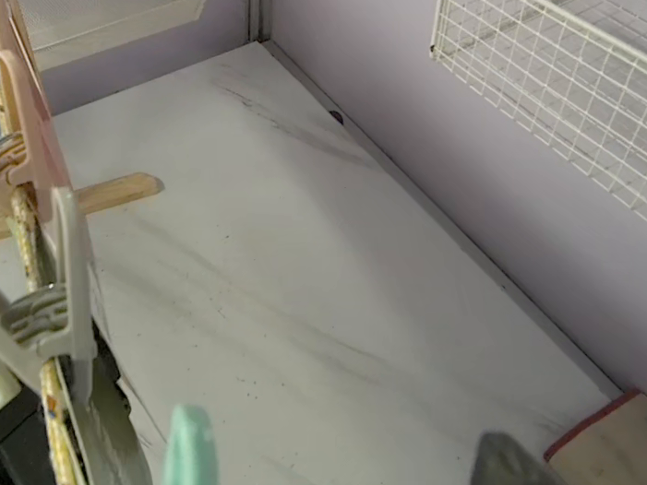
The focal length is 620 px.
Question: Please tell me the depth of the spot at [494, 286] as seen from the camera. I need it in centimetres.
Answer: around 72.2 cm

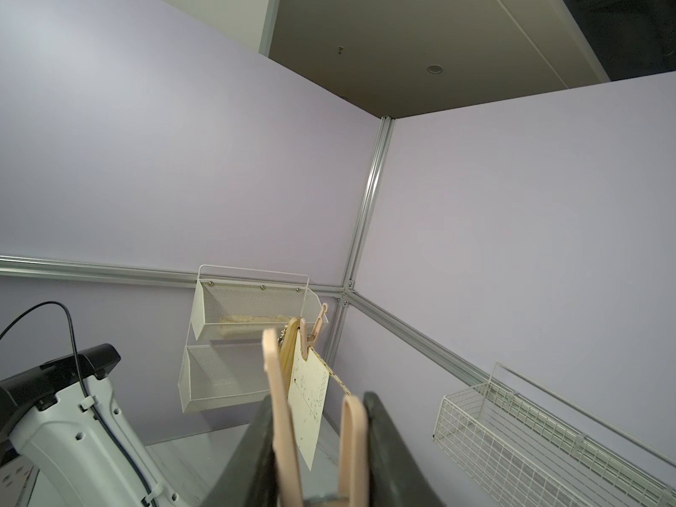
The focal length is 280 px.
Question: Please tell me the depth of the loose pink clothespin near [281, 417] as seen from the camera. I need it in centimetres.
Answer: around 7.3 cm

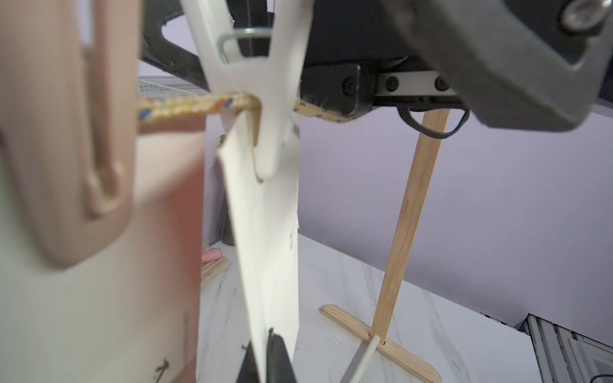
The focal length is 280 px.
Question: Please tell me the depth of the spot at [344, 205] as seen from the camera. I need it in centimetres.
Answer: around 83.2 cm

